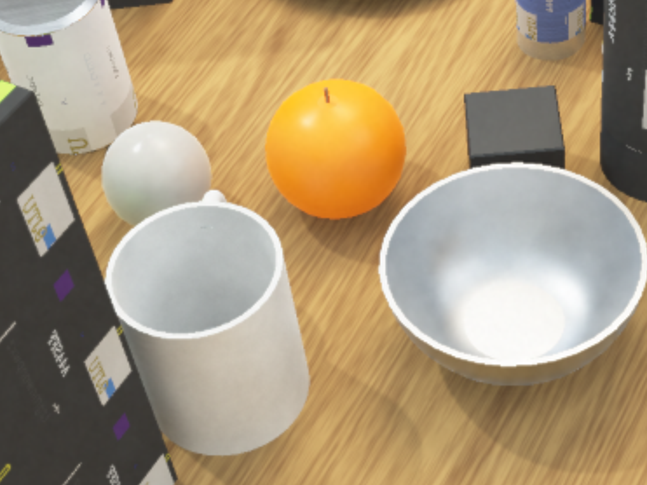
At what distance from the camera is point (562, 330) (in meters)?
0.79

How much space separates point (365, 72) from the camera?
954mm

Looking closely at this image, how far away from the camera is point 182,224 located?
75.5 cm

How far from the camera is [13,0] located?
87.3cm

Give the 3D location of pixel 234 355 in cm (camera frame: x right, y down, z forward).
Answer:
(-4.4, 5.6, 70.5)

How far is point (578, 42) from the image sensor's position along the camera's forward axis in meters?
0.94

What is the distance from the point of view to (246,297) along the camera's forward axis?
79.9 cm

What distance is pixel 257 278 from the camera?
2.560 feet

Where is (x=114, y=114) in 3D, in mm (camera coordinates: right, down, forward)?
(-136, -83, 921)

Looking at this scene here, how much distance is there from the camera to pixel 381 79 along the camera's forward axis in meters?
0.95

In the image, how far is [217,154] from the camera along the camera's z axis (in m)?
0.92

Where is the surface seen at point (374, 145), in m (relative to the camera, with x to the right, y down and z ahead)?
(0.029, -0.055, 0.819)
